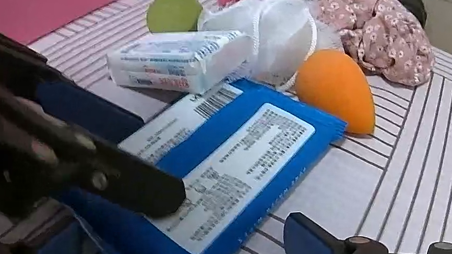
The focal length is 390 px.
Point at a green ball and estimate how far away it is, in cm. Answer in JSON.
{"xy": [174, 12], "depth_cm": 26.1}
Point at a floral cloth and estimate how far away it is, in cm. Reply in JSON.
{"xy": [380, 33], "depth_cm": 23.6}
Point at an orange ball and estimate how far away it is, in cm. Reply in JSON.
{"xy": [331, 82], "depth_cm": 19.9}
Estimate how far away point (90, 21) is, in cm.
33.2
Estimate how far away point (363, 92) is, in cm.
19.4
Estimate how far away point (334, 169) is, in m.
0.187
